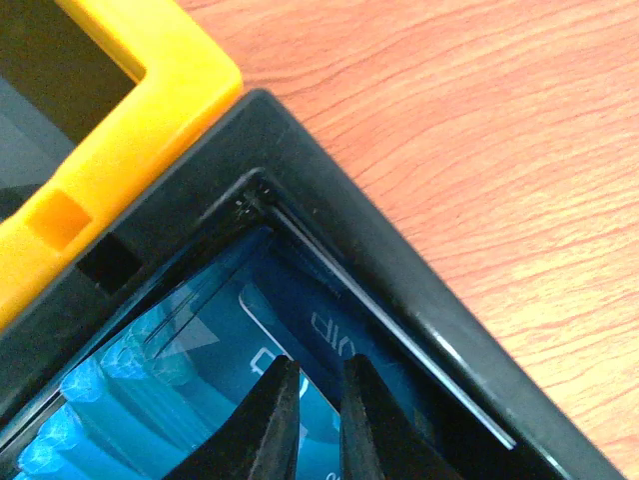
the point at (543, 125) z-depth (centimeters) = 15.4
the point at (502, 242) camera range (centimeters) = 15.4
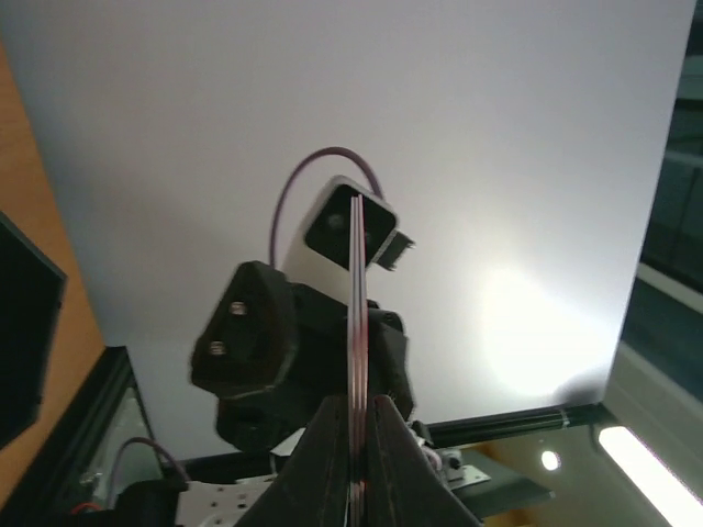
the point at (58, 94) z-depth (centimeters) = 55.2
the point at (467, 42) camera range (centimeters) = 61.4
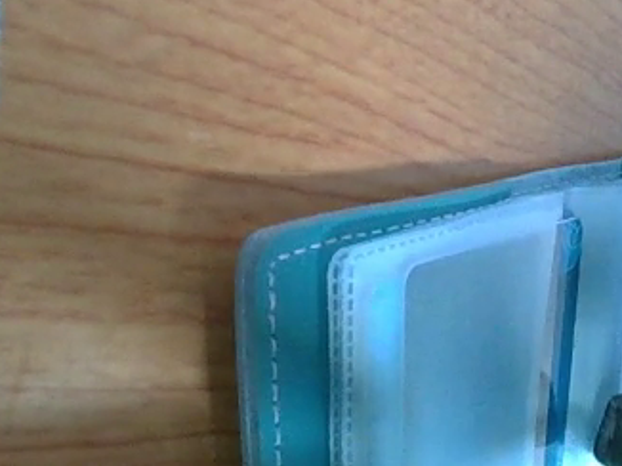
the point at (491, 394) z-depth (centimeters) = 11.8
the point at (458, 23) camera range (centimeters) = 11.8
